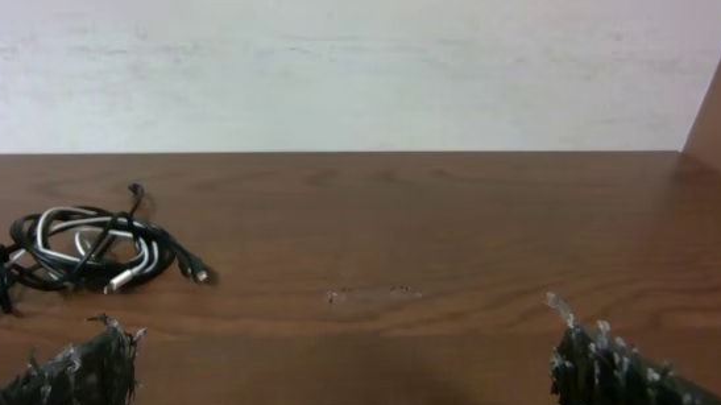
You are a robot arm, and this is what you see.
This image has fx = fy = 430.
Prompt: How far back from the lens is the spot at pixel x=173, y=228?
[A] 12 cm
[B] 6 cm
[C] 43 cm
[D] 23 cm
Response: [C]

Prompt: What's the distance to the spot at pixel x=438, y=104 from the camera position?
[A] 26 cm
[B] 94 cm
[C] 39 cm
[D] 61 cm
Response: [D]

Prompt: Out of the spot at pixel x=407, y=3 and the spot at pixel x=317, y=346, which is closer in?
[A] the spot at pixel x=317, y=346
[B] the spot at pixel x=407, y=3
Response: [A]

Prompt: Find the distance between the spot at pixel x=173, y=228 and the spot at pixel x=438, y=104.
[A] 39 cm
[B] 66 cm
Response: [A]

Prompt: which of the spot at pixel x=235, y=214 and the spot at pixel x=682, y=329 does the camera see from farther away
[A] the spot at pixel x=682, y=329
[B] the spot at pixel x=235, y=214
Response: [B]

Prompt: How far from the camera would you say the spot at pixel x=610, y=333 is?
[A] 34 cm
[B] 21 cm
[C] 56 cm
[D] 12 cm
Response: [A]

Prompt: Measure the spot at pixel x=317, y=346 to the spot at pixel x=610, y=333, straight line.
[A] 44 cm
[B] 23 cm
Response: [B]

